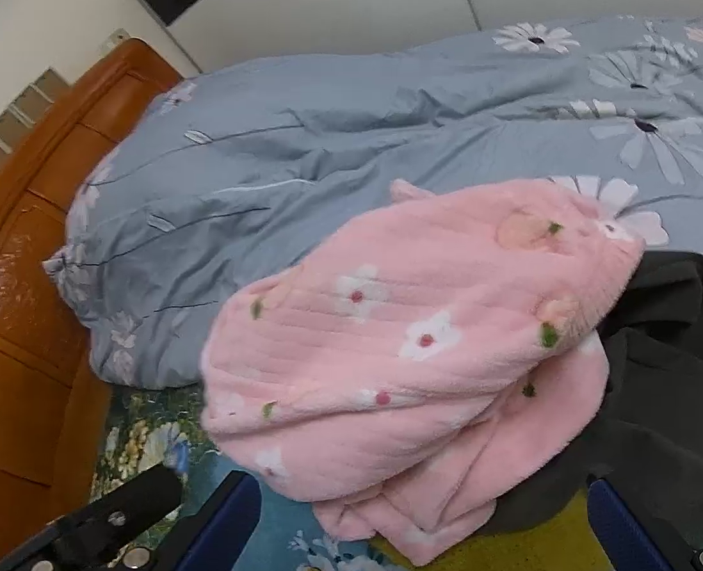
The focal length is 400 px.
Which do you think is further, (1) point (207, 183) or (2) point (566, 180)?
(1) point (207, 183)

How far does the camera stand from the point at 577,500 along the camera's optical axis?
27.4cm

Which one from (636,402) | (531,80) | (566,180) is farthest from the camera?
(531,80)

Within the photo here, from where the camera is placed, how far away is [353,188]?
612 mm

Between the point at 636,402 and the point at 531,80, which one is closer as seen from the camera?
the point at 636,402

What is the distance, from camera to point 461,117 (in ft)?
1.98

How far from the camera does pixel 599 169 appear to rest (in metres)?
0.41

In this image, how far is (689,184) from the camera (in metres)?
0.34

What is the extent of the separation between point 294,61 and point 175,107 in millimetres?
277

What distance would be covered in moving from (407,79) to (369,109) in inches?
4.01

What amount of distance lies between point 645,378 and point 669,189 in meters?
0.25

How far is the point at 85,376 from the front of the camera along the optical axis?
750 mm

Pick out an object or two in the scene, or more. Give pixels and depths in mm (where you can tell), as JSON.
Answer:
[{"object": "dark grey garment", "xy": [688, 401], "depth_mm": 249}, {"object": "rumpled grey-blue floral duvet", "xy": [477, 113], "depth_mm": 594}, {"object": "wooden headboard", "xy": [9, 305]}]

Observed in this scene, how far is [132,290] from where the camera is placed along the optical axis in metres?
0.69

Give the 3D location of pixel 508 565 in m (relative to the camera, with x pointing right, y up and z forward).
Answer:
(0.136, -0.253, 0.273)

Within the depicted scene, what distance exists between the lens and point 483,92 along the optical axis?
1.983ft

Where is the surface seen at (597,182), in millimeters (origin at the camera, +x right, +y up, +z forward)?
(290, 138, 405)

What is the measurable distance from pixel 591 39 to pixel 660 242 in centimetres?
63.7
